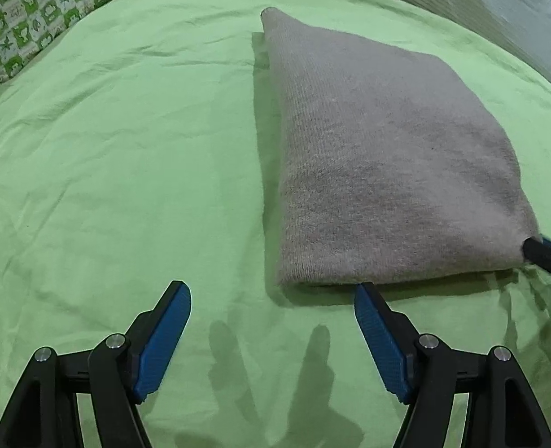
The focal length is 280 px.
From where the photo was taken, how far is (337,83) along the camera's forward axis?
17.9 centimetres

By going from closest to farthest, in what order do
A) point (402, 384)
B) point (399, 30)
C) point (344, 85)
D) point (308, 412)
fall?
point (402, 384) → point (308, 412) → point (344, 85) → point (399, 30)

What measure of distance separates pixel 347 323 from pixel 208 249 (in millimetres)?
101

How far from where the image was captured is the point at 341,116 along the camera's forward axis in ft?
0.54

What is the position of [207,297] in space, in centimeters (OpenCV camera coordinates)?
(-4.1, 4.5, 16.3)

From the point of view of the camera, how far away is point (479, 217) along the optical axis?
0.498ft

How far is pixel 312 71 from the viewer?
18.8 cm

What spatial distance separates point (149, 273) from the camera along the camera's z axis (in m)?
0.17

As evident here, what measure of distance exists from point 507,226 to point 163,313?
22.4 centimetres

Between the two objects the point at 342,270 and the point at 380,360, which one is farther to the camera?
the point at 342,270

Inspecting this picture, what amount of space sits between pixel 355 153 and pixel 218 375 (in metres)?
0.15

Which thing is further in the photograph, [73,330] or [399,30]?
[399,30]

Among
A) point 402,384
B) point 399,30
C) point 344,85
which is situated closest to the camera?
point 402,384

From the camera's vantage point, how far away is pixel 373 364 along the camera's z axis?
15.4 centimetres

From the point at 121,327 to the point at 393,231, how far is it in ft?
0.57

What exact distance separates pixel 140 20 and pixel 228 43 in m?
0.18

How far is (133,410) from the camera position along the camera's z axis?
0.05m

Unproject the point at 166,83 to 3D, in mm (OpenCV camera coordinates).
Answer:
(-114, -145, 247)

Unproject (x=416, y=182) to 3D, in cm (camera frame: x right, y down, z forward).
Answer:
(8.6, -2.4, 15.3)

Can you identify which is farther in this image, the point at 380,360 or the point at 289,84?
the point at 289,84

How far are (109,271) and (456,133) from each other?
0.27m

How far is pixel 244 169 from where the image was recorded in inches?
8.26

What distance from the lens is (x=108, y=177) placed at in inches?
7.53
